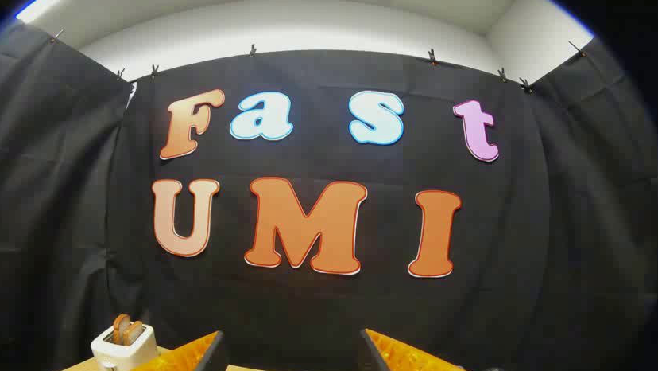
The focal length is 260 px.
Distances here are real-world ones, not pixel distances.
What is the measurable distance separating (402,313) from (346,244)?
12.62 inches

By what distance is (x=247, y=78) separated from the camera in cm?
88.0

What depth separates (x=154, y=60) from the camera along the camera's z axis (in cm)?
98.4

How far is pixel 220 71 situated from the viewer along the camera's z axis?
35.38 inches

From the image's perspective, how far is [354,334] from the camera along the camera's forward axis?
2.273 ft

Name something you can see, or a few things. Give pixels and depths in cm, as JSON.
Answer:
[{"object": "white toaster", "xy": [123, 353], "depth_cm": 30.3}]

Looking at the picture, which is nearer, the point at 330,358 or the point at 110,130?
the point at 330,358

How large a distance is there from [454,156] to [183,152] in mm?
922

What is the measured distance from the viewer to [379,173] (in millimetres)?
783

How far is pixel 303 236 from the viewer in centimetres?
75.0

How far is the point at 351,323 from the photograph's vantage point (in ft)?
2.300

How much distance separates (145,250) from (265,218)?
510 millimetres

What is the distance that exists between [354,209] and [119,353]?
0.758 m

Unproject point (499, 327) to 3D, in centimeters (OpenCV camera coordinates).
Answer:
(67.6, 55.4, 67.8)

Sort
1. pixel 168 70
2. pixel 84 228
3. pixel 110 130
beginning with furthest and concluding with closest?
pixel 168 70, pixel 110 130, pixel 84 228

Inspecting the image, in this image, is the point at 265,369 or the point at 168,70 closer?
the point at 265,369

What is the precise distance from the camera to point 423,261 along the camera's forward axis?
2.411 ft

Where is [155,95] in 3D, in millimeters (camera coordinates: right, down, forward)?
(-724, -496, 894)
